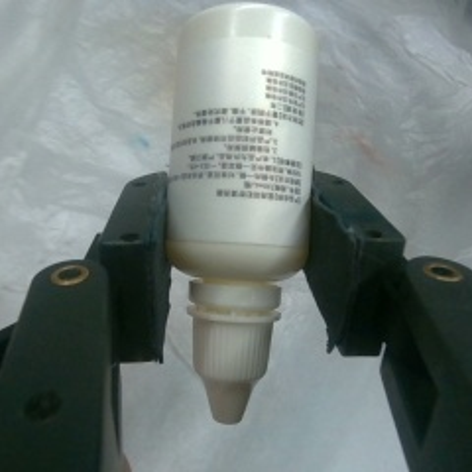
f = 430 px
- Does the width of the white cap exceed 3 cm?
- no
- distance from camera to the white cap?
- approx. 9.5 cm
